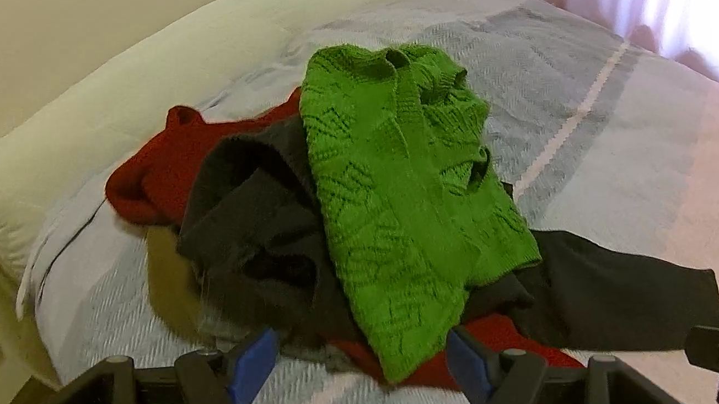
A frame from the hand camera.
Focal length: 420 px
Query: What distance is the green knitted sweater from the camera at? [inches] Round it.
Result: 17 inches
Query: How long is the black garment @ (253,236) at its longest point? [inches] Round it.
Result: 8 inches
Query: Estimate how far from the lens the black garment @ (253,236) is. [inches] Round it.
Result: 14 inches
